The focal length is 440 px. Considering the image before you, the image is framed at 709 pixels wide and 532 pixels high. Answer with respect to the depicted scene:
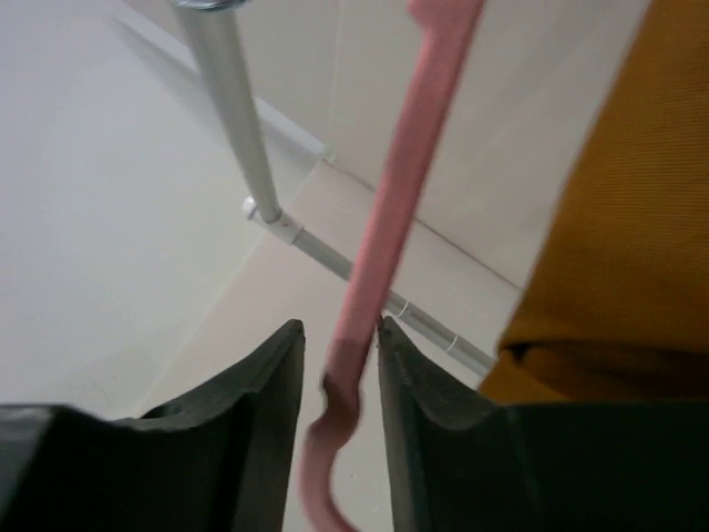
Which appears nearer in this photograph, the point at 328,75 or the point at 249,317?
the point at 328,75

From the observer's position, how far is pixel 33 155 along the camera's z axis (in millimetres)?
827

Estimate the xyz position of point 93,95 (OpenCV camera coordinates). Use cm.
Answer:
(-51.9, -34.2, 85.3)

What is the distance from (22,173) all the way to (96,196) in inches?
5.72

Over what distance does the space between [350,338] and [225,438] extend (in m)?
0.072

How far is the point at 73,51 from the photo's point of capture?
2.829 ft

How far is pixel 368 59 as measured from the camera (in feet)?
1.684

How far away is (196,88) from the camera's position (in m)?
0.873

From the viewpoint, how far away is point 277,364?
3.98 inches

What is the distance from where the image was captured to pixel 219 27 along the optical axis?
16.4cm

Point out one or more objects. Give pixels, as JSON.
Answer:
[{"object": "hanger", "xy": [391, 211]}]

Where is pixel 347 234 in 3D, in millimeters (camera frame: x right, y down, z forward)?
(-18, -66, 839)

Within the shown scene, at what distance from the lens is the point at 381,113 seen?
0.603m

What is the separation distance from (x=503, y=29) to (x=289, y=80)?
0.429 meters

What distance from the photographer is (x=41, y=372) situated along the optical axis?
2.546ft

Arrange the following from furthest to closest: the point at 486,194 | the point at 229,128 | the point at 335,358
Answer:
the point at 486,194
the point at 229,128
the point at 335,358

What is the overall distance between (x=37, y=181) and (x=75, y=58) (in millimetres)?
260

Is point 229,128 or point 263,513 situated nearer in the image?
point 263,513
